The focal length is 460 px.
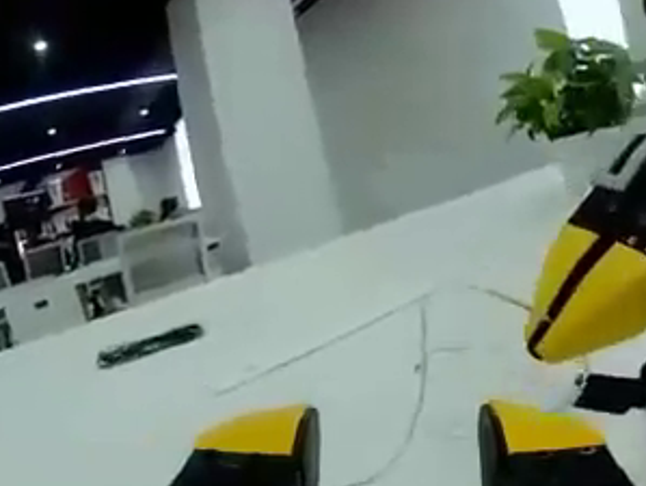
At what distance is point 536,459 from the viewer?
0.079m

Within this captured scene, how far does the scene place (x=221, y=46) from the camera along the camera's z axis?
8.600 feet

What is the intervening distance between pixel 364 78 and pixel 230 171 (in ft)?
4.682

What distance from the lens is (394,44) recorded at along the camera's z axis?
119.64 inches

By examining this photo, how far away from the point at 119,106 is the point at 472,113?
4116 mm

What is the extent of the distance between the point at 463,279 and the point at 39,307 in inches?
80.29

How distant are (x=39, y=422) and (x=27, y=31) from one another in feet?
12.723

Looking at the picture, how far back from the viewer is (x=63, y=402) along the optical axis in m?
0.432

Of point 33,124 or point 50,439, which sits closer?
point 50,439

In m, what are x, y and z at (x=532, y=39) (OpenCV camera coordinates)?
(1.160, -1.133, 2.182)

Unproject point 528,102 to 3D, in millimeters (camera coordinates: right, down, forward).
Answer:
(435, -296, 870)

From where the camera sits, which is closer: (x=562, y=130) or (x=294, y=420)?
(x=294, y=420)

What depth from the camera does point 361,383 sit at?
1.138ft

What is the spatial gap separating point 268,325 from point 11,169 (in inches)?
210.19

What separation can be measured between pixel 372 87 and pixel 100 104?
3380mm

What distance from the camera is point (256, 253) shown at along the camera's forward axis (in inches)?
107.13

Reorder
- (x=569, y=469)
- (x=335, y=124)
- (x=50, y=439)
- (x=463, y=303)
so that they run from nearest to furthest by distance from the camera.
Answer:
(x=569, y=469) → (x=50, y=439) → (x=463, y=303) → (x=335, y=124)

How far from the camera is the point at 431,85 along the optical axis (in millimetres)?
2869

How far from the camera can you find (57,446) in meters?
0.326

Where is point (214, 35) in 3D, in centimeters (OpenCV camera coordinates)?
(-71.2, -126.6, 259.5)

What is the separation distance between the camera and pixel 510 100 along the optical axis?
35.84 inches

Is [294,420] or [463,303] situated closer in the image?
[294,420]

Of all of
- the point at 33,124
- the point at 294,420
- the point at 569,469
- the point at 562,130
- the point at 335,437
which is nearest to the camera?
the point at 569,469
